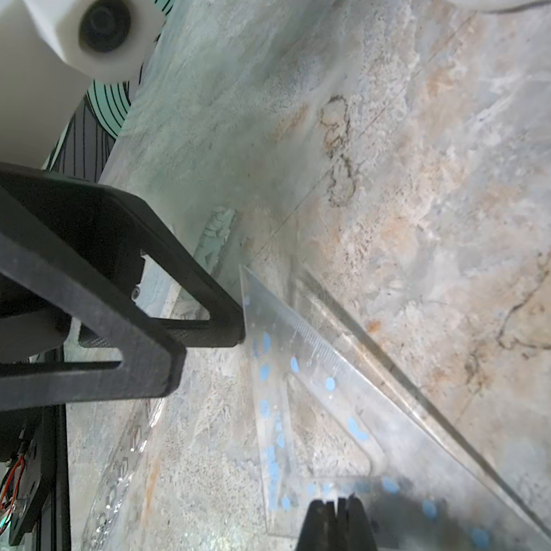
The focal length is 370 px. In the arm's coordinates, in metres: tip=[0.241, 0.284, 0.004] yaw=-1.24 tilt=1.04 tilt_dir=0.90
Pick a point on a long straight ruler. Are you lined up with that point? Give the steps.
Long straight ruler: at (117, 485)
Spot straight below the gripper: (345, 515)
Offset right in the picture ≈ -0.170 m
Offset up in the picture ≈ -0.002 m
Picture right, in the arm's axes = (cos(yaw), sin(yaw)) = (cos(-1.24), sin(-1.24)) = (0.325, -0.946)
Picture up, in the arm's axes = (-sin(yaw), cos(yaw)) = (0.946, 0.325)
Move = offset right × picture right + offset up × picture up = -0.170 × (0.325, -0.946) + (-0.002) × (0.946, 0.325) = (-0.057, 0.160) m
Target = tip + move = (0.241, 0.284) + (-0.057, 0.160) = (0.184, 0.444) m
Distance to move = √((-0.057)² + 0.160²) = 0.170 m
Lined up (within 0.02 m)? 0.170 ≥ 0.02, so no
